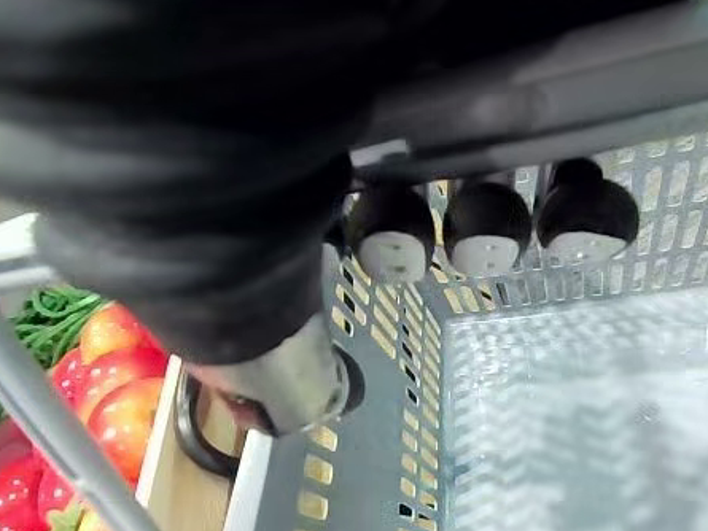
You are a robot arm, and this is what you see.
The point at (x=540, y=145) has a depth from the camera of 0.076 meters.
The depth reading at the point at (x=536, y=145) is 0.076 meters.
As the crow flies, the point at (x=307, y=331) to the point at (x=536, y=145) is 0.048 meters.
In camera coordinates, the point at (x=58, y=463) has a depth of 0.126 meters.
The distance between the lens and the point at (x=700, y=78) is 0.065 meters.
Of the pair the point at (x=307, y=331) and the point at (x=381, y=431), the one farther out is the point at (x=381, y=431).
